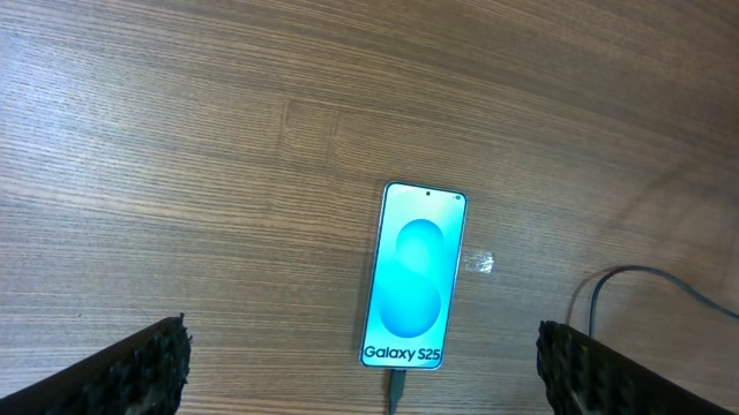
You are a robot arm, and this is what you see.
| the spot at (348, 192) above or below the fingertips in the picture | above |
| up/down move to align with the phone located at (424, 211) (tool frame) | 0.06 m down |
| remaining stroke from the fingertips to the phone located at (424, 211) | 0.19 m |
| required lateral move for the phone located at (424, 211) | right |
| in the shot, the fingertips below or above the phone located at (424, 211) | below |
